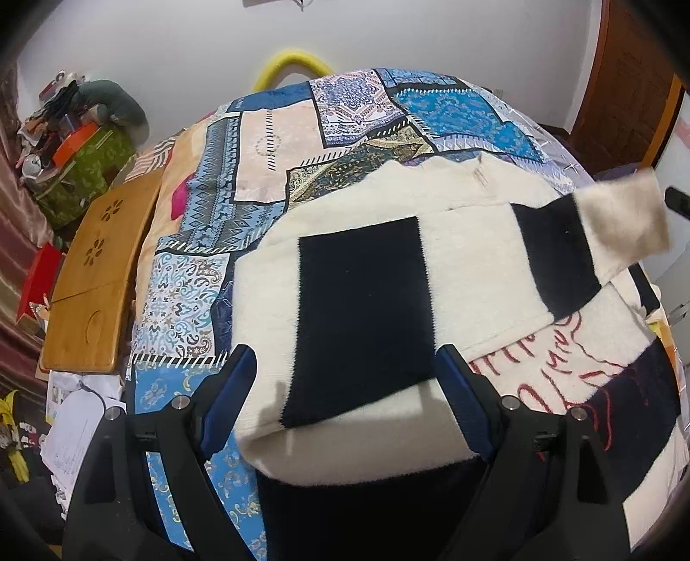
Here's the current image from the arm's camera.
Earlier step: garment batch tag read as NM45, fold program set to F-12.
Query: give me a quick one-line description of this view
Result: A two-jaw gripper hovers over cream and black garments, one partly folded, on a bed with a colourful patchwork cover in a cluttered room.
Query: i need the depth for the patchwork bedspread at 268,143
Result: 0.463 m
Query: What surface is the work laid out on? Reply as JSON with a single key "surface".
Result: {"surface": "bed with a patchwork-print cover"}
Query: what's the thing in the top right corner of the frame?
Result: It's a brown wooden door, partly in view.
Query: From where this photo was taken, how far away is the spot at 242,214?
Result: 0.387 m
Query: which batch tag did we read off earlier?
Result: Batch tag NM45
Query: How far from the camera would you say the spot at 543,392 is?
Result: 0.117 m
